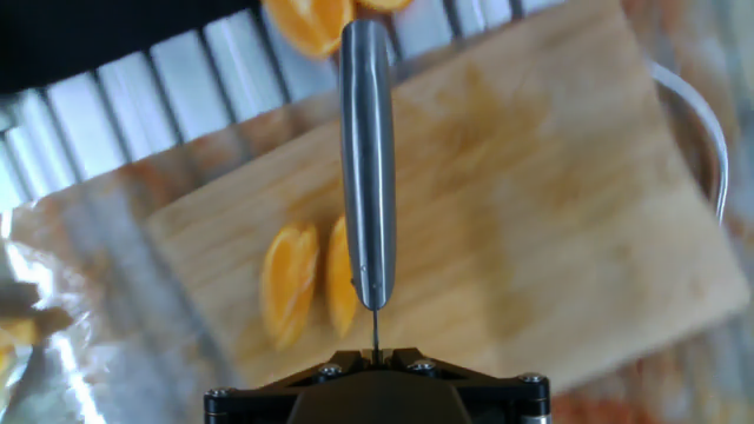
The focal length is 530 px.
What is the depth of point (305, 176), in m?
0.35
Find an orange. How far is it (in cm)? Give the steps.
Location: (289, 270)
Endpoints: (279, 349), (295, 224)
Size in the image = √((295 - 279)² + (349 - 224)²) = 126 px
True size ≈ 8.1 cm
Depth = focal length × true size / size in the image = 530 × 8.1 / 126 = 34.1 cm
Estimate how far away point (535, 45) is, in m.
0.33
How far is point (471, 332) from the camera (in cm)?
36.3
